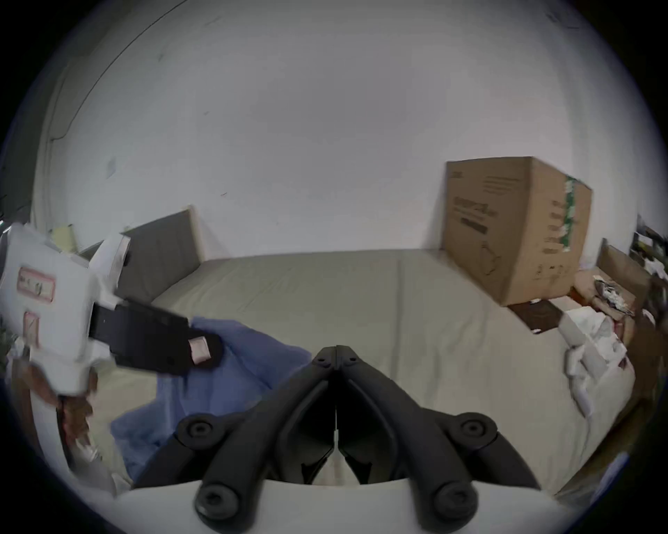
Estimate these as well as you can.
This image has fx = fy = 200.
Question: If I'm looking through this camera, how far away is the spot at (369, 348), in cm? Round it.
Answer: 45 cm

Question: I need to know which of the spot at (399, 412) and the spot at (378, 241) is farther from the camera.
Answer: The spot at (378, 241)

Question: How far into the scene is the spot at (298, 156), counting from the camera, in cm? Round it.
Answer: 90 cm

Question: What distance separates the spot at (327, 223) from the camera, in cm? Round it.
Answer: 104 cm

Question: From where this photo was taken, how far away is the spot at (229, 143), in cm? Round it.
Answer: 87 cm

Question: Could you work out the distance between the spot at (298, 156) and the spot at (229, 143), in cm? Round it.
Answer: 43 cm

